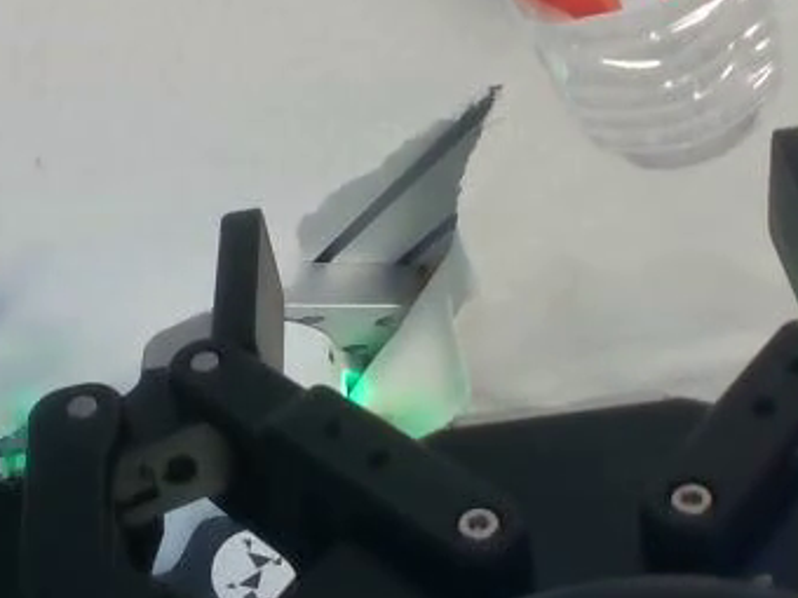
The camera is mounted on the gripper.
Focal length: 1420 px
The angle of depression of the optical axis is 19°.
